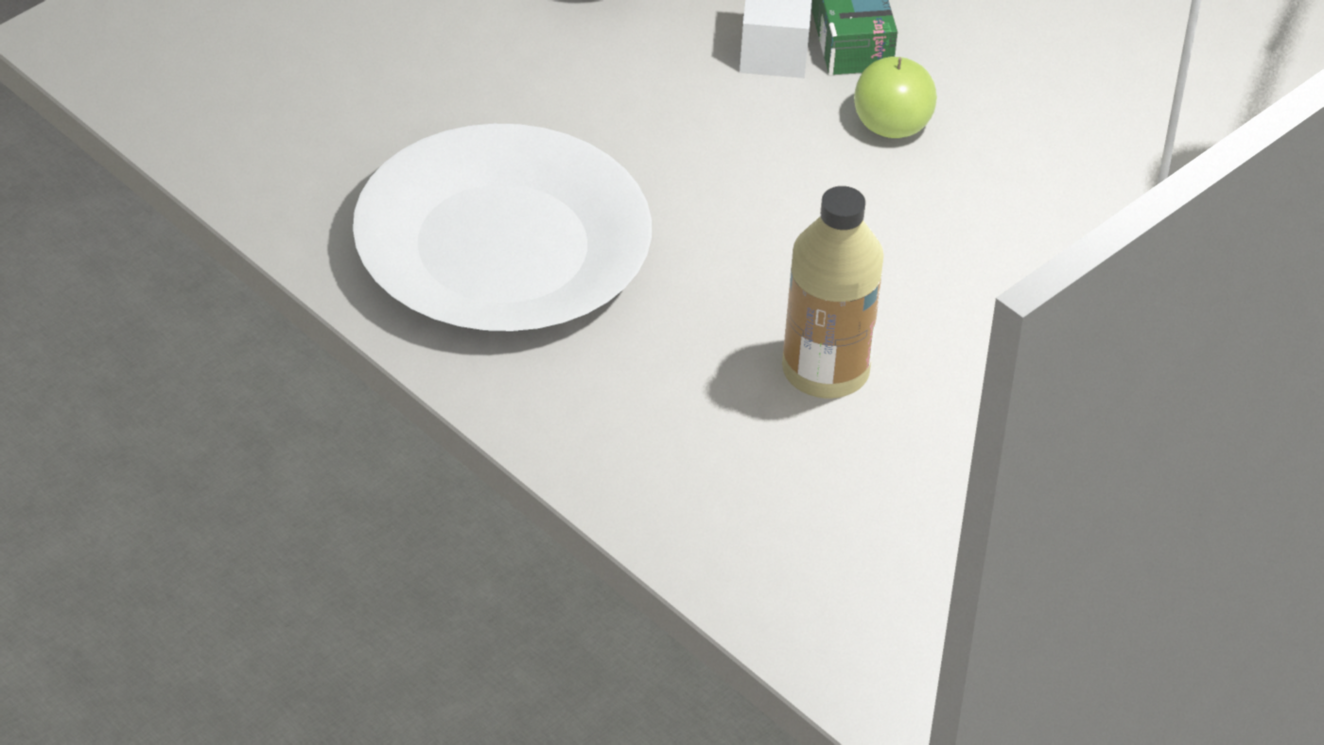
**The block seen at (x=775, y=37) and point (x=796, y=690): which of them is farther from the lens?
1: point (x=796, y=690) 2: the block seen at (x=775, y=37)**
2

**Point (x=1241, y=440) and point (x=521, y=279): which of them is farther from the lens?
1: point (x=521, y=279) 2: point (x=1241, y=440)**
1

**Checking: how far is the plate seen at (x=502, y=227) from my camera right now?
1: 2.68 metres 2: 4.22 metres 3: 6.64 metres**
1

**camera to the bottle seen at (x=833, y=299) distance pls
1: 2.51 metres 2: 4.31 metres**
1

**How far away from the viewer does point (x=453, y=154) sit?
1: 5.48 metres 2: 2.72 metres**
2

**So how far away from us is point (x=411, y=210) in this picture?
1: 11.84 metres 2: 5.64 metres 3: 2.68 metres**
3

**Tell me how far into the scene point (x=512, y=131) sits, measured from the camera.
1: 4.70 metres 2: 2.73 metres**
2

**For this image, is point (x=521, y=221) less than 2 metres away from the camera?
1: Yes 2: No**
2

